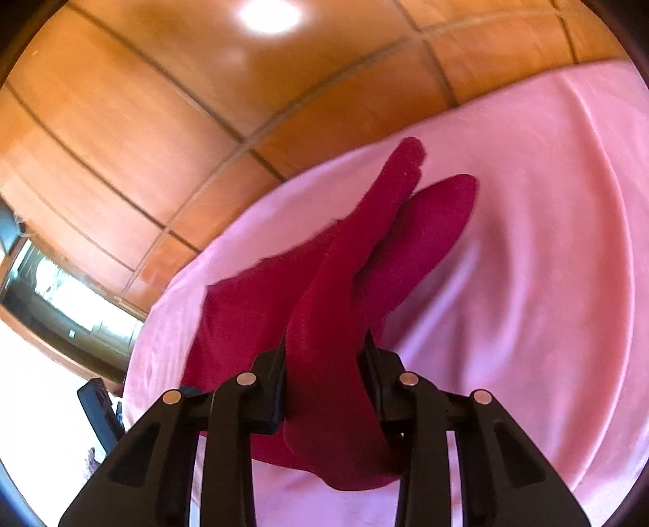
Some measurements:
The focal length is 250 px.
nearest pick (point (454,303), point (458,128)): point (454,303)
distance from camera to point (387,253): 15.3 centimeters
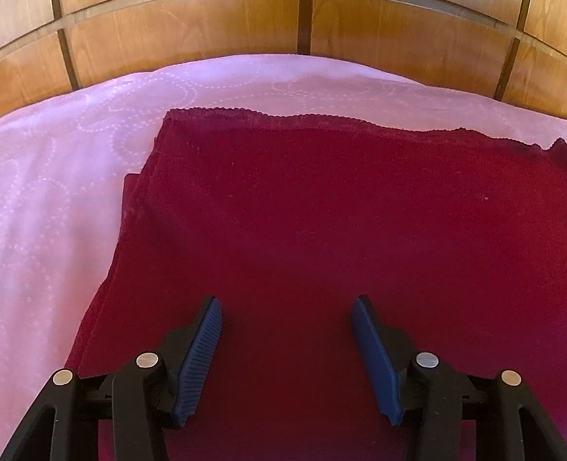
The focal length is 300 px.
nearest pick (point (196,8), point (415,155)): point (415,155)
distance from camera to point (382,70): 46.8 centimeters
